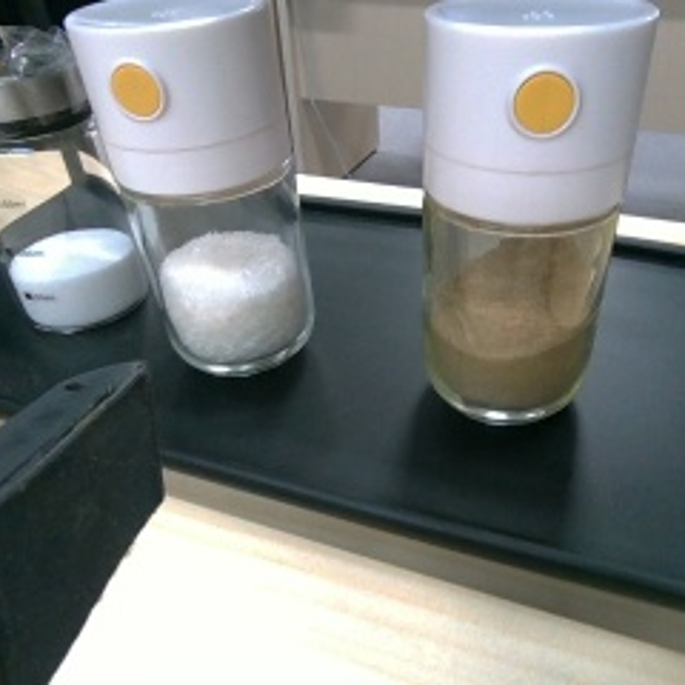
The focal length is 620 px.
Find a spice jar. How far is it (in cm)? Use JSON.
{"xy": [538, 64], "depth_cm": 14.3}
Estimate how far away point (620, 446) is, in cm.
21.5
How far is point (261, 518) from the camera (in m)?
0.21
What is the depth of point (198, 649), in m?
0.17
